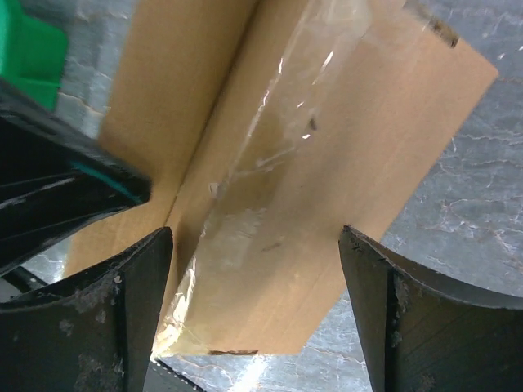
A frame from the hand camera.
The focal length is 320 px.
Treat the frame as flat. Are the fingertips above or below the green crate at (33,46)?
below

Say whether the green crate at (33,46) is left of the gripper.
yes

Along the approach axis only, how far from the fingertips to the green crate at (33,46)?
13.5 centimeters

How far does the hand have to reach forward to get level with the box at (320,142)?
1.0 centimeters

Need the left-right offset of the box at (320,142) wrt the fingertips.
right 2.5 centimeters

